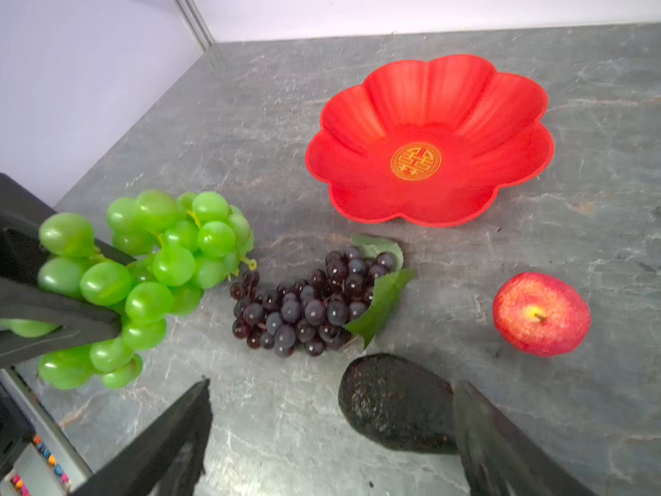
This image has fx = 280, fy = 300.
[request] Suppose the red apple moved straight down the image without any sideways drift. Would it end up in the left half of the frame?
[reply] no
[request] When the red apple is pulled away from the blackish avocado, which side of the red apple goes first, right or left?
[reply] right
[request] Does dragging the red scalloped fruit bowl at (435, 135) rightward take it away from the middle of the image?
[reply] yes
